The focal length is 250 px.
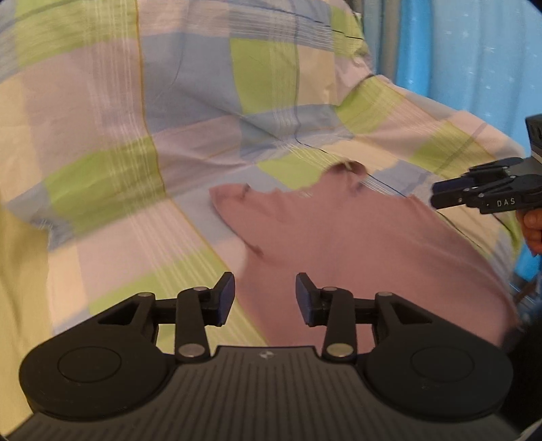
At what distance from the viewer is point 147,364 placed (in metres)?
0.052

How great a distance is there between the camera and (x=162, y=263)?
0.911 feet

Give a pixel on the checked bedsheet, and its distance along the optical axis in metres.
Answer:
(136, 170), 0.327 metres

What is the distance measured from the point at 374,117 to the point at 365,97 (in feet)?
0.225

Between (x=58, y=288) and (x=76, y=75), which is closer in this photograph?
(x=76, y=75)

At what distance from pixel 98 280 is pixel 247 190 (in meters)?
0.256

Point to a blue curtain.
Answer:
(467, 61)

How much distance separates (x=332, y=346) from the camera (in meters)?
0.061

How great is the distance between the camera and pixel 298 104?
526 millimetres

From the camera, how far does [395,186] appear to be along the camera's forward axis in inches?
17.30

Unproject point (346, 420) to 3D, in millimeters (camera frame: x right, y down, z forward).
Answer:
(17, 42, 38)

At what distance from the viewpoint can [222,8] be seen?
30.1cm

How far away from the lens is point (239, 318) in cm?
22.8

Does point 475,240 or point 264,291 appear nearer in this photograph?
point 264,291

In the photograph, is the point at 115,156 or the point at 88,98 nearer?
the point at 88,98

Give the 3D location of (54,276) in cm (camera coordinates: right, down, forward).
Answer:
(-28.5, 8.0, 24.4)

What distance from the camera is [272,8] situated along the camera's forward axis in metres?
0.363

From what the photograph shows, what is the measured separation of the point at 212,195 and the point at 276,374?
13.50 inches

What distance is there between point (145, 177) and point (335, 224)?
0.285 meters
